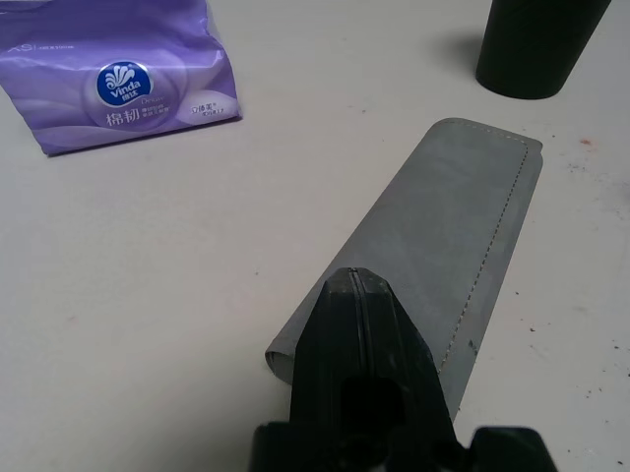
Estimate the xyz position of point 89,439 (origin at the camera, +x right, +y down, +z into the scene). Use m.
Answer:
(-0.072, 0.065, 0.122)

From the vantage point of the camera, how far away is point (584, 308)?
15.1 cm

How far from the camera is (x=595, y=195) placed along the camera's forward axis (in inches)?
7.68

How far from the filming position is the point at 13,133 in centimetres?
24.2

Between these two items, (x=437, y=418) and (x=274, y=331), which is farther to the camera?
(x=274, y=331)

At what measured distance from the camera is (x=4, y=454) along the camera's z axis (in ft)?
0.393

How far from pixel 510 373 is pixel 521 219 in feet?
0.183

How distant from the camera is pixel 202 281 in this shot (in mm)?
163

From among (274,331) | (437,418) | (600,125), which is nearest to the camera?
(437,418)

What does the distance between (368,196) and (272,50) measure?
0.193 meters

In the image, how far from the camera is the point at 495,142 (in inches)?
6.61

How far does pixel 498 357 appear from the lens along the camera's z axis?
0.138m

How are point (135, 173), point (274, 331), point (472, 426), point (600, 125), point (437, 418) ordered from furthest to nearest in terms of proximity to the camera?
point (600, 125) → point (135, 173) → point (274, 331) → point (472, 426) → point (437, 418)

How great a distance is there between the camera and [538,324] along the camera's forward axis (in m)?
0.147

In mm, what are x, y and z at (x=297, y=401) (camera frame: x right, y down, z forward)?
(-3, 31, 72)

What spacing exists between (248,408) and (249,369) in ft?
0.045

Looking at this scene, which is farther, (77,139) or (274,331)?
(77,139)

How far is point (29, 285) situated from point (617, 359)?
0.762 ft

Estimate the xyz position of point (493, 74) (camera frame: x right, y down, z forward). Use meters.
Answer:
(0.121, -0.110, 0.262)

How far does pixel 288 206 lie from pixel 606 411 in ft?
0.481

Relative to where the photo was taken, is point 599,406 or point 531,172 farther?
point 531,172

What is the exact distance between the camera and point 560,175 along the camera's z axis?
0.206 metres
